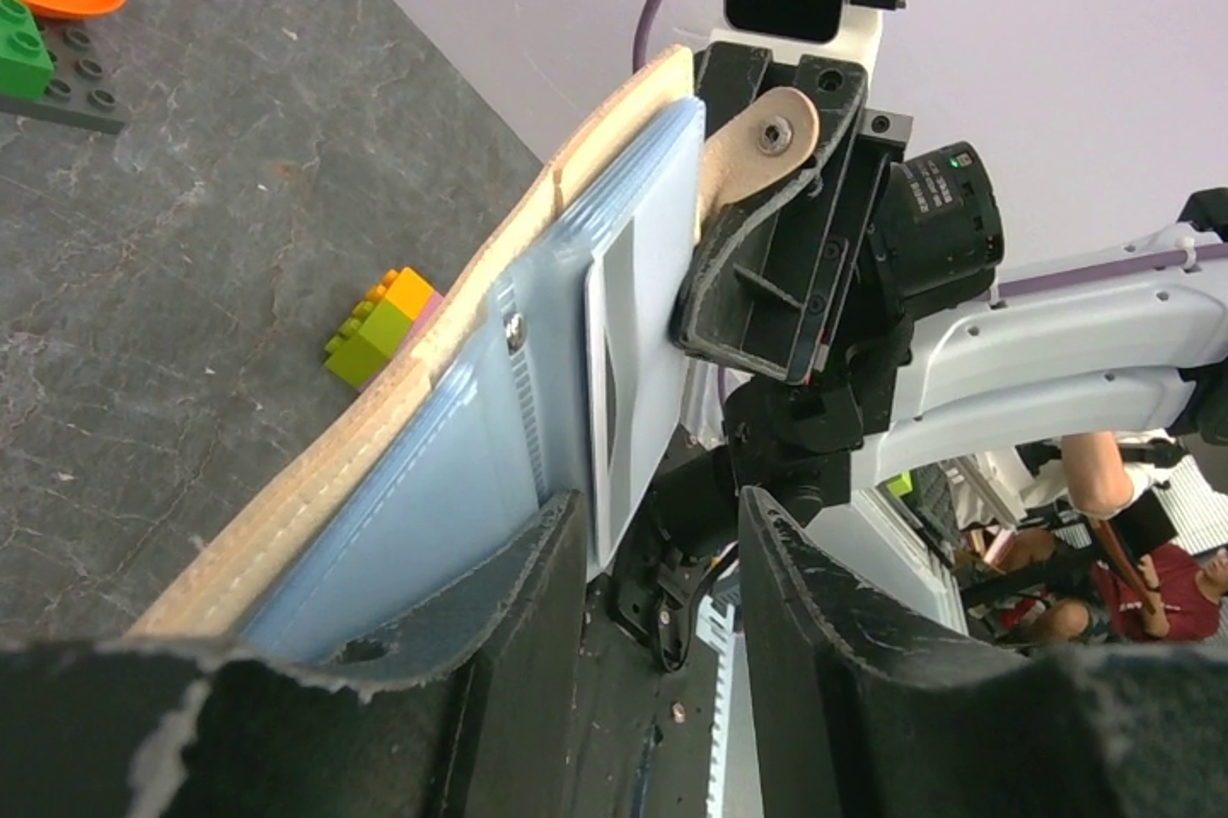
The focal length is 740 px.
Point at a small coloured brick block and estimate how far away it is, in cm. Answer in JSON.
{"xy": [364, 345], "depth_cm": 34.9}
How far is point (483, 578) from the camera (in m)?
0.096
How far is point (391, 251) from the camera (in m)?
0.435
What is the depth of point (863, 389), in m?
0.361
